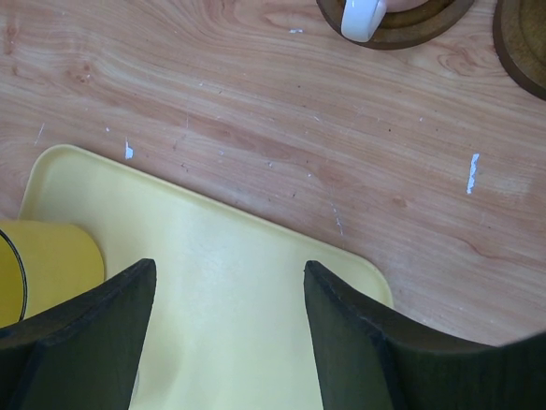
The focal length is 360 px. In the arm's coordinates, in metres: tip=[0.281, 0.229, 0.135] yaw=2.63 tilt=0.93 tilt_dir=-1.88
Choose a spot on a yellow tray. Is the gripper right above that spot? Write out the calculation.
Yellow tray: pixel (229, 376)
Going straight down, the gripper lands at: (277, 254)
Gap right in the picture ≈ -0.038 m
Gap up in the picture ≈ -0.092 m
Picture right, in the arm's axes = (cos(yaw), sin(yaw)) = (cos(2.63), sin(2.63)) = (-0.872, 0.490)
Picture up, in the arm's axes = (-sin(yaw), cos(yaw)) = (-0.490, -0.872)
Move = gap right × picture right + gap up × picture up = -0.038 × (-0.872, 0.490) + (-0.092) × (-0.490, -0.872) = (0.078, 0.062) m
Goal = tip + move = (0.281, 0.229) + (0.078, 0.062) = (0.359, 0.291) m
Length of the move = √(0.078² + 0.062²) = 0.100 m
Lined up (within 0.02 m)? 0.100 ≥ 0.02, so no
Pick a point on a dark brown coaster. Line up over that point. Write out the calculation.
Dark brown coaster: pixel (408, 28)
Going straight down, the gripper lands at: (277, 254)
Gap right in the picture ≈ 0.087 m
Gap up in the picture ≈ 0.147 m
Picture right, in the arm's axes = (cos(yaw), sin(yaw)) = (cos(2.63), sin(2.63)) = (-0.872, 0.490)
Picture up, in the arm's axes = (-sin(yaw), cos(yaw)) = (-0.490, -0.872)
Move = gap right × picture right + gap up × picture up = 0.087 × (-0.872, 0.490) + 0.147 × (-0.490, -0.872) = (-0.148, -0.086) m
Goal = tip + move = (0.281, 0.229) + (-0.148, -0.086) = (0.133, 0.143) m
Length of the move = √((-0.148)² + (-0.086)²) = 0.171 m
Lined up before moving (within 0.02 m)? 0.171 ≥ 0.02, so no
